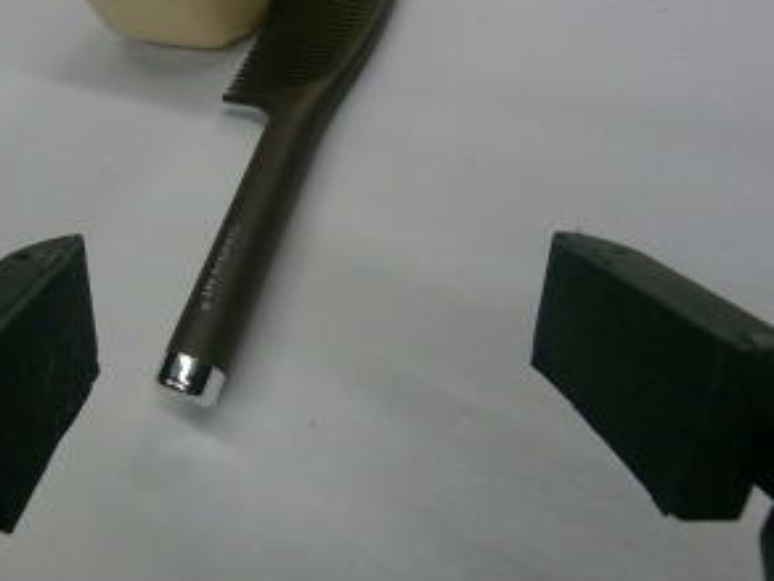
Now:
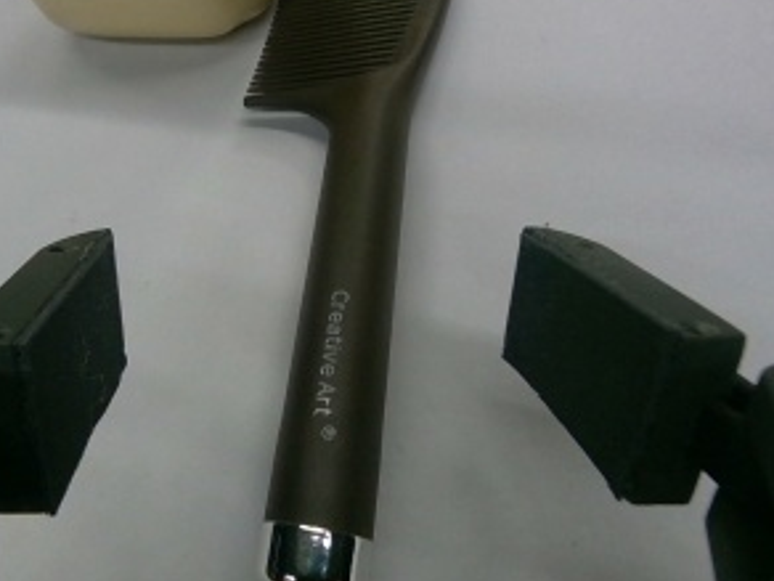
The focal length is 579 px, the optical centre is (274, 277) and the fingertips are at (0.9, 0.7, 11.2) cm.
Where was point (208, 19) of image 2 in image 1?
[209, 34]
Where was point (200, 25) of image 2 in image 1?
[204, 38]
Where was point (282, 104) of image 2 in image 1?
[247, 102]
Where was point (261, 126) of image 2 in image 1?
[235, 116]
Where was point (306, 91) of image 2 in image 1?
[261, 94]
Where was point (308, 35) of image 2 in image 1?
[273, 52]
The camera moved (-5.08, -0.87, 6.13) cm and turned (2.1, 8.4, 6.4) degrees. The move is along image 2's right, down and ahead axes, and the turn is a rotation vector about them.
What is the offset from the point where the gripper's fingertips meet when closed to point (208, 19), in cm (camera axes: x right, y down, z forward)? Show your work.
Same point in image 1: (209, 34)
Lens distortion: small
Corrected for the turn = (209, 34) rotated by (-2.1, -8.4, -6.4) degrees = (96, 65)
Disparity in x = 96 - 208 = -112 px
Pixels from centre = 96 - 274 = -178 px
Depth = (focal length · move right - pixels from centre · move ahead) / disparity = (579 · (-5.08) - (-178) · 6.13) / (-112) = (-2941.32 - (-1091.14)) / (-112) = -1850.18 / (-112) = 16.5 cm
Right of the camera = (x - centre x) · depth / focal length = (208 - 274) · 16.5 / 579 = -1.9 cm
Down from the camera = (y - centre y) · depth / focal length = (19 - 277) · 16.5 / 579 = -7.4 cm
From the fingertips = (right, down, depth) - fingertips = (-1.9, -7.4, 16.5) - (0.9, 0.7, 11.2) = (-2.8, -8.1, 5.3) cm
Would the fingertips close on that exact spot? no
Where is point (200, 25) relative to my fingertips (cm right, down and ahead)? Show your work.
Same point in image 1: (204, 38)
Lens distortion: small
Corrected for the turn = (204, 38) rotated by (-2.1, -8.4, -6.4) degrees = (92, 69)
Disparity in x = 92 - 200 = -108 px
Pixels from centre = 92 - 274 = -182 px
Depth = (focal length · move right - pixels from centre · move ahead) / disparity = (579 · (-5.08) - (-182) · 6.13) / (-108) = (-2941.32 - (-1115.66)) / (-108) = -1825.66 / (-108) = 16.9 cm
Right of the camera = (x - centre x) · depth / focal length = (200 - 274) · 16.9 / 579 = -2.2 cm
Down from the camera = (y - centre y) · depth / focal length = (25 - 277) · 16.9 / 579 = -7.4 cm
From the fingertips = (right, down, depth) - fingertips = (-2.2, -7.4, 16.9) - (0.9, 0.7, 11.2) = (-3.1, -8.1, 5.7) cm
Would the fingertips close on that exact spot? no
